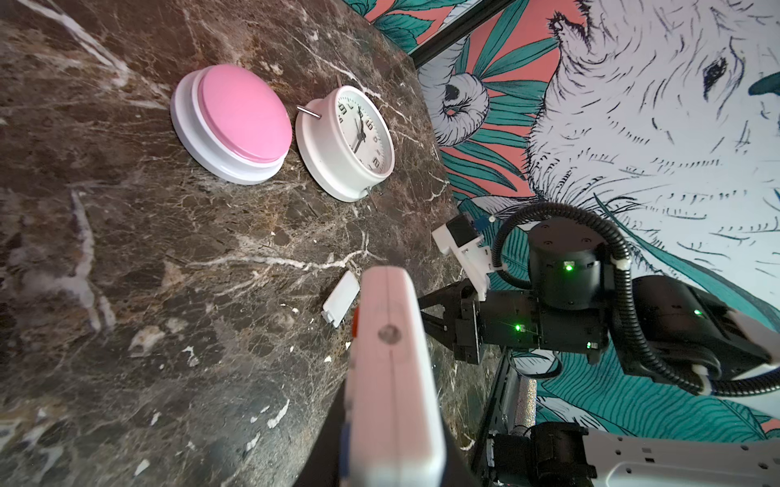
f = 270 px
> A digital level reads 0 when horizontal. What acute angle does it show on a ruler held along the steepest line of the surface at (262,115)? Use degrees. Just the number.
3
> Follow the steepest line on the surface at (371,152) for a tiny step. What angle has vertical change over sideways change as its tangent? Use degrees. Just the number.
1
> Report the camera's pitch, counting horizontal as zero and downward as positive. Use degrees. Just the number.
32
